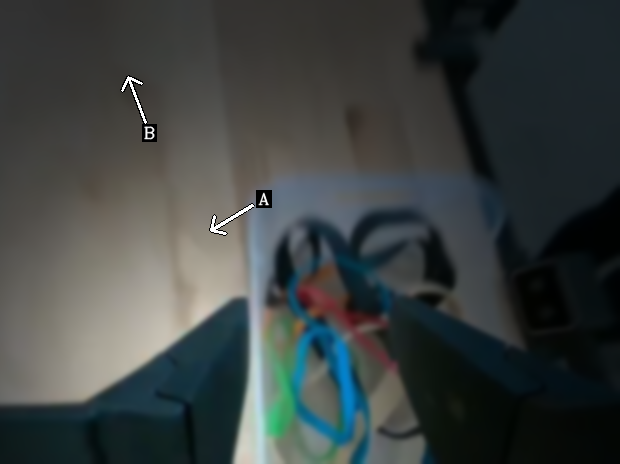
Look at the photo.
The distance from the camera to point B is 307 mm.
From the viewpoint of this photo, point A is 280 mm away.
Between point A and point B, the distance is 139 mm.
